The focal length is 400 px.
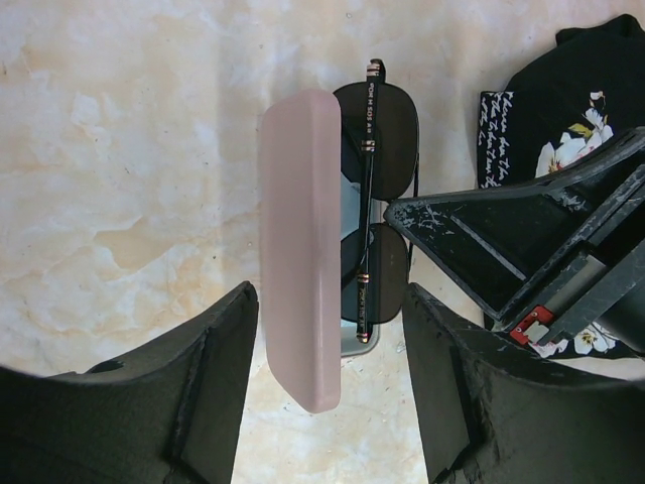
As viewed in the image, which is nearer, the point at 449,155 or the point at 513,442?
the point at 513,442

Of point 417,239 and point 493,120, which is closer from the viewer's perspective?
point 417,239

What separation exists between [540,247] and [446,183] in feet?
0.419

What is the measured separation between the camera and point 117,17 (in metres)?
0.218

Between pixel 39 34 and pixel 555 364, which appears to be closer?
pixel 555 364

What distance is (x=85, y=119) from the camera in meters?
0.218

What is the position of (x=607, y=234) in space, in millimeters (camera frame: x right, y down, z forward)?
(115, -3, 160)

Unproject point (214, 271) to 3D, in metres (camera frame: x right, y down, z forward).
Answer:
(-0.072, 0.019, 0.251)

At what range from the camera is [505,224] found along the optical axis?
18.7cm

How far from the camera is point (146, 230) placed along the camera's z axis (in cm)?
23.5

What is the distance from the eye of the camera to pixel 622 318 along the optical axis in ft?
0.544

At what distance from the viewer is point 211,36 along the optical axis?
234 mm

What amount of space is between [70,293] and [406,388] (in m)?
0.243

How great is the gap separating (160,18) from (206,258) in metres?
0.142

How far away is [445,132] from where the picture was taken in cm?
29.3

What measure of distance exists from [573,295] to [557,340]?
2.2 centimetres

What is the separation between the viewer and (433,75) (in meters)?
0.284

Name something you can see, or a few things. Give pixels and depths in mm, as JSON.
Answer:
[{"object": "raised pink lid", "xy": [300, 242], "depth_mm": 189}, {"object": "sunglasses", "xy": [377, 182], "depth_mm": 204}]
